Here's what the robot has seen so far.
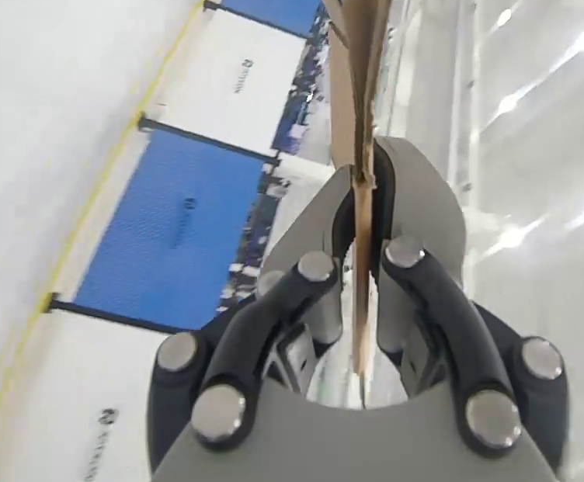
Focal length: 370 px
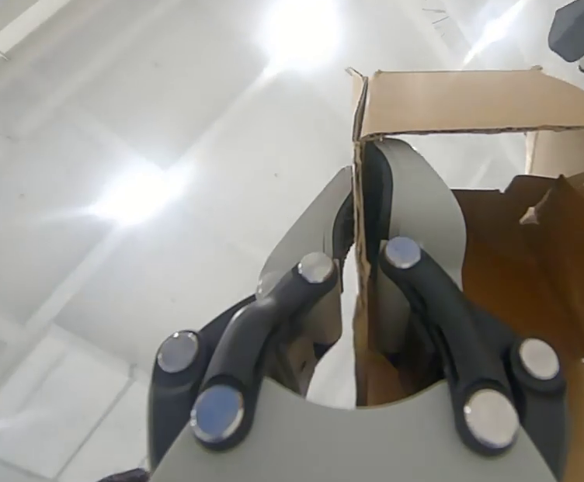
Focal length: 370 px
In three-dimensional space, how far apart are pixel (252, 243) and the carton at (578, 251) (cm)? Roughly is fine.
About 353cm apart.
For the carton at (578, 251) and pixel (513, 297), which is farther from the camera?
My answer is pixel (513, 297).
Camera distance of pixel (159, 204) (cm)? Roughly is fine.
That's 341cm.
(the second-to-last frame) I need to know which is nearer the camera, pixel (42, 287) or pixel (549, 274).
Pixel (42, 287) sits closer.
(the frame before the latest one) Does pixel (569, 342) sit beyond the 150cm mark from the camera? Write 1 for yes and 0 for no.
1
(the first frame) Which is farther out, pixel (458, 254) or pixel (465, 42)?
Pixel (465, 42), I'd say.
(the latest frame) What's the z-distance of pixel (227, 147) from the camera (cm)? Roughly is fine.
About 334cm from the camera.
